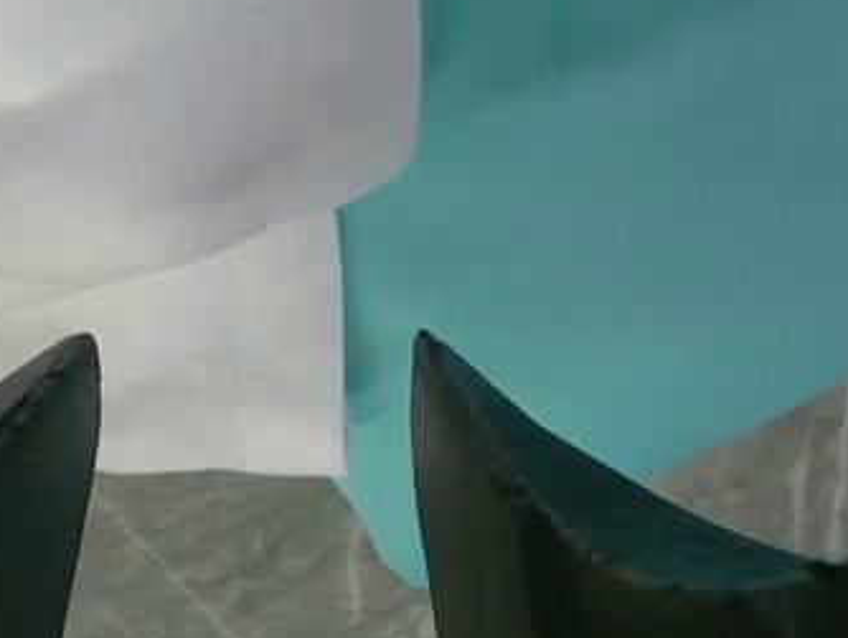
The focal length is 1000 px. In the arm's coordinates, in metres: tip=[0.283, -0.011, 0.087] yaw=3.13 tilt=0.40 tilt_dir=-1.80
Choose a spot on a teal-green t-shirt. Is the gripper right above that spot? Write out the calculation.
Teal-green t-shirt: at (724, 16)
Where the gripper would land: (235, 159)
Offset right in the picture ≈ 0.095 m
Offset up in the picture ≈ 0.034 m
Picture right, in the arm's axes = (cos(yaw), sin(yaw)) = (cos(3.13), sin(3.13)) = (-1.000, 0.012)
Picture up, in the arm's axes = (-sin(yaw), cos(yaw)) = (-0.012, -1.000)
Move = offset right * picture right + offset up * picture up = 0.095 * (-1.000, 0.012) + 0.034 * (-0.012, -1.000) = (-0.095, -0.033) m
New position = tip + move = (0.283, -0.011) + (-0.095, -0.033) = (0.188, -0.044) m
Length of the move = sqrt((-0.095)^2 + (-0.033)^2) = 0.101 m
Lined up (within 0.02 m)? 0.101 >= 0.02, so no
